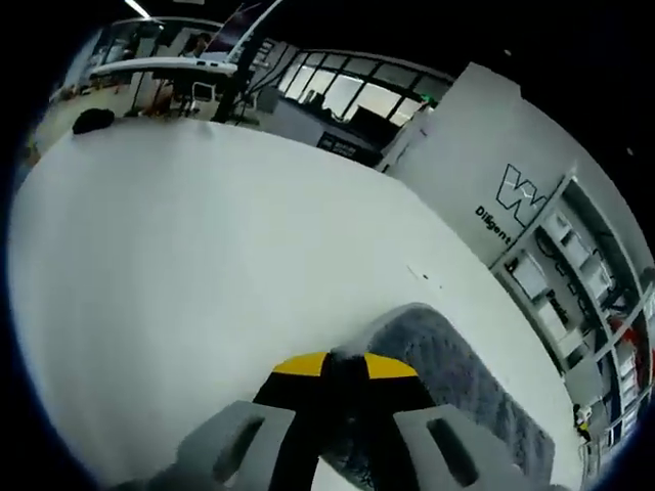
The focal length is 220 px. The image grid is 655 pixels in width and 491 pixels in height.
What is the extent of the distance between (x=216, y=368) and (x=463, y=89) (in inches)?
121.21

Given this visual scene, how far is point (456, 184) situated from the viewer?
2127 mm

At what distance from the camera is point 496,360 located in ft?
0.817

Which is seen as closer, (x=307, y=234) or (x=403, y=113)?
(x=307, y=234)

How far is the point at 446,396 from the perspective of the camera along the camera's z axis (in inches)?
4.84

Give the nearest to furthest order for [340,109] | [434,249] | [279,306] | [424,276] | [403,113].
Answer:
[279,306]
[424,276]
[434,249]
[403,113]
[340,109]

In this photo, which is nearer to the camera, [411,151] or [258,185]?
[258,185]

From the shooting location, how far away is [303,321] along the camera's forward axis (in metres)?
0.149

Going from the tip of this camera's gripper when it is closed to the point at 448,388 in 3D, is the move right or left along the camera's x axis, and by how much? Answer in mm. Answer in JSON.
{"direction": "right", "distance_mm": 74}

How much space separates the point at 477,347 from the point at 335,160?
1.893ft

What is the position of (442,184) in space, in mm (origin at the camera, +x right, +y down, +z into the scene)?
(1197, -815, 2222)

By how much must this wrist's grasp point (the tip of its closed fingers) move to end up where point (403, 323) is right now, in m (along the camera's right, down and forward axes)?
(0.041, 0.001, 0.039)

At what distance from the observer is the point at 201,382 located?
81 millimetres

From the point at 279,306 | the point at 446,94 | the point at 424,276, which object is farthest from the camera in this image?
the point at 446,94

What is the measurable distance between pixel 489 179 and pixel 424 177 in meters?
0.799

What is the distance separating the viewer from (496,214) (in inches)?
74.61

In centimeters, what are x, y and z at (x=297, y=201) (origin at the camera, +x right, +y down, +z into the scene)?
(-5.6, -7.2, 28.0)

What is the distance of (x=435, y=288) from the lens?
1.008 feet

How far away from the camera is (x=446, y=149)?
6.851 feet

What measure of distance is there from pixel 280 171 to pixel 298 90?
19.967ft

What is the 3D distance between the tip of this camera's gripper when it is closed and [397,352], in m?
0.035

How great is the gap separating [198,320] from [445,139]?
8.999 feet

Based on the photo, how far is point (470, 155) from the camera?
1.955 m

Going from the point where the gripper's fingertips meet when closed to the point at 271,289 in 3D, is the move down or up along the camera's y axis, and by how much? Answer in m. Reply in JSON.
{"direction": "up", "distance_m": 0.029}

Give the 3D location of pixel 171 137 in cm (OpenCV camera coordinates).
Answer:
(-26.9, -18.9, 23.0)

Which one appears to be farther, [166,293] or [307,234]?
[307,234]

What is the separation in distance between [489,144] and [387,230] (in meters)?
2.456
